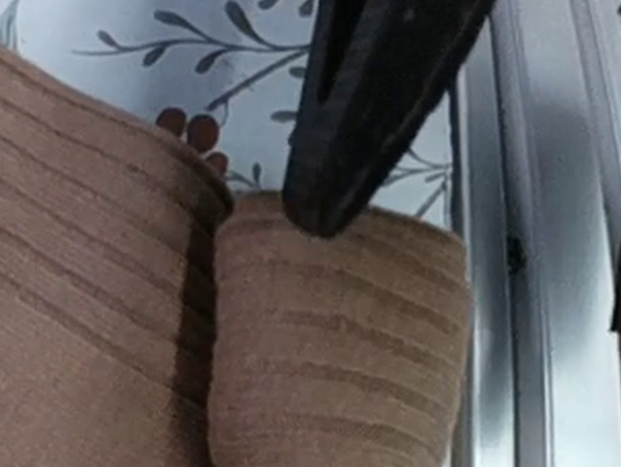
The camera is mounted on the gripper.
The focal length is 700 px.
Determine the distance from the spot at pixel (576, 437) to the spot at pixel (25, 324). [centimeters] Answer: ~10.7cm
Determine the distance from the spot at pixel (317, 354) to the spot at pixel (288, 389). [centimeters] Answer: ~0.6cm
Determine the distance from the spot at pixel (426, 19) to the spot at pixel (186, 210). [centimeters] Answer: ~6.3cm
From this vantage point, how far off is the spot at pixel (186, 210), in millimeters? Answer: ~116mm
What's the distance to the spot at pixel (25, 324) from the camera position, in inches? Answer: ~4.0in
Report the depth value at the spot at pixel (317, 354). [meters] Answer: ~0.088m
